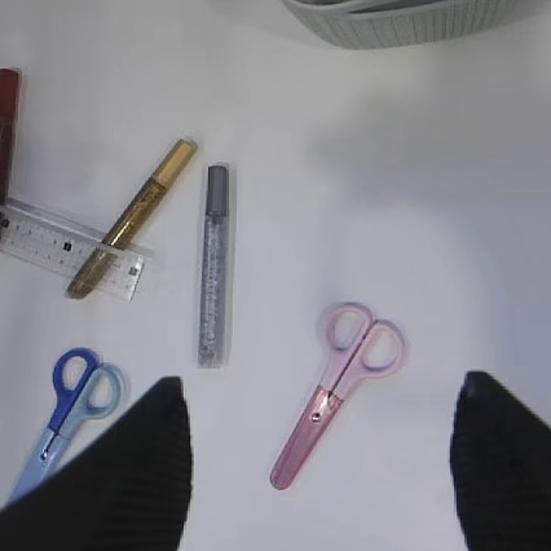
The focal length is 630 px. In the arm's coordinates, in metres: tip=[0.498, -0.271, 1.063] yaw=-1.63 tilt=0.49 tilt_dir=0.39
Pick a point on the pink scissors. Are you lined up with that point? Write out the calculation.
Pink scissors: at (340, 395)
Where the gripper would land: (409, 304)
Error right in the image ≈ -0.041 m
Error up in the image ≈ -0.055 m
Image right, in the arm's axes = (cos(yaw), sin(yaw)) = (cos(-1.63), sin(-1.63)) = (-0.059, -0.998)
Image up, in the arm's axes = (-sin(yaw), cos(yaw)) = (0.998, -0.059)
Move = error right × image right + error up × image up = -0.041 × (-0.059, -0.998) + (-0.055) × (0.998, -0.059) = (-0.052, 0.044) m
Target = tip + move = (0.498, -0.271) + (-0.052, 0.044) = (0.446, -0.227) m
Length of the move = √((-0.052)² + 0.044²) = 0.068 m
Lined up (within 0.02 m)? 0.068 ≥ 0.02, so no
